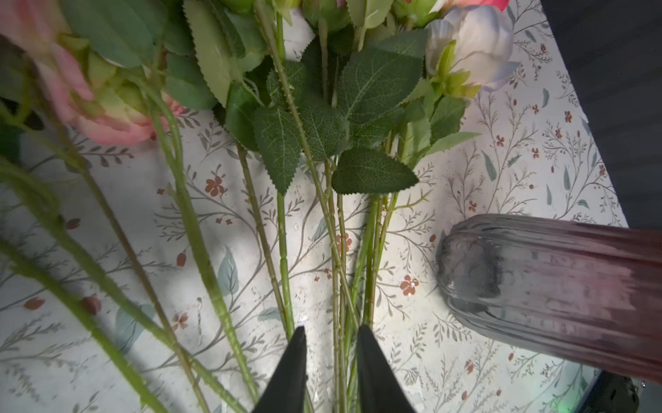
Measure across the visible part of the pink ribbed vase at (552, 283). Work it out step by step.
True size: about 8.5 cm
Endpoints: (544, 353), (560, 220)
Apparent size = sqrt((560 - 544)^2 + (353 - 220)^2) = 134 px
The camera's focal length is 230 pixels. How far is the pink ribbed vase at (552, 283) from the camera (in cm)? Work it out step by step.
Distance = focal length * true size / apparent size = 230 * 8.5 / 134 = 14.6 cm
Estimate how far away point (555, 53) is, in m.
0.321
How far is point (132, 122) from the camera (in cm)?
13.4
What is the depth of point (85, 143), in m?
0.145
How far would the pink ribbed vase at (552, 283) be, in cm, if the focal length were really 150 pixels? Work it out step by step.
Distance = focal length * true size / apparent size = 150 * 8.5 / 134 = 9.5 cm
